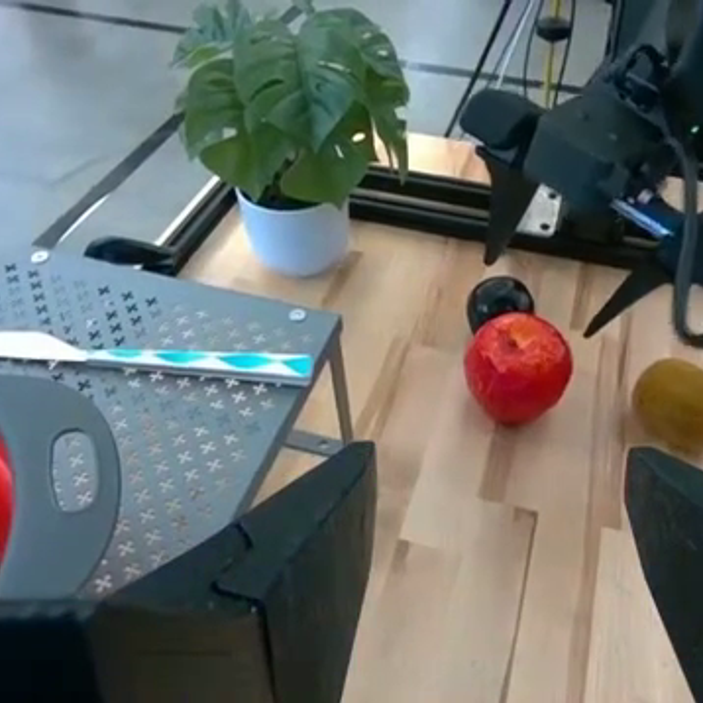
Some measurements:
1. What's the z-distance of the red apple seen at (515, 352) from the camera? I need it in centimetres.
44.9 centimetres
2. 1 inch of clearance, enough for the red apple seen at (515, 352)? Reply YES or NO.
NO
